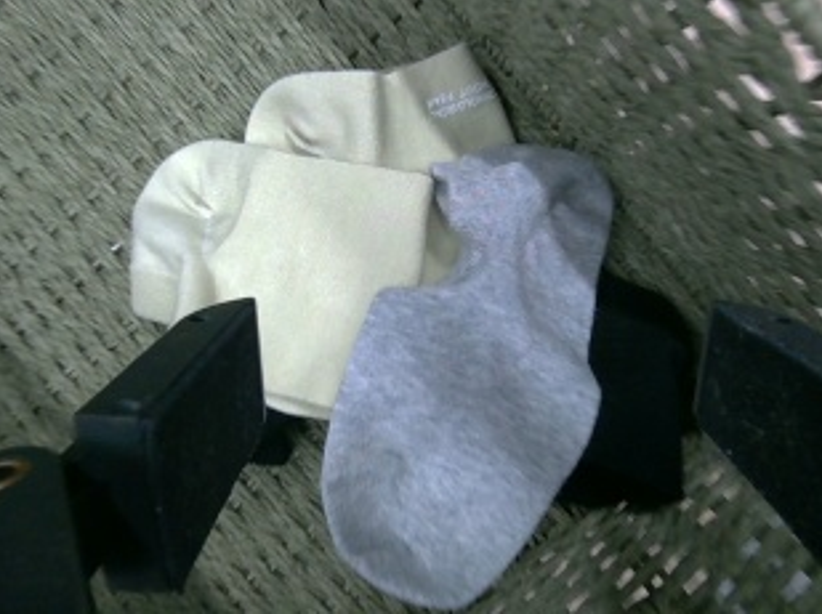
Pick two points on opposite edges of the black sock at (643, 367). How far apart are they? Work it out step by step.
Physical size ≈ 7.3 cm
Opposite edges: (619, 500), (657, 294)
Apparent size = √((657 - 619)² + (500 - 294)²) = 209 px
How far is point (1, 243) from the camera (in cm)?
21.5
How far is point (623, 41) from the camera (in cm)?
14.5
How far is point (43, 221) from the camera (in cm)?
21.7
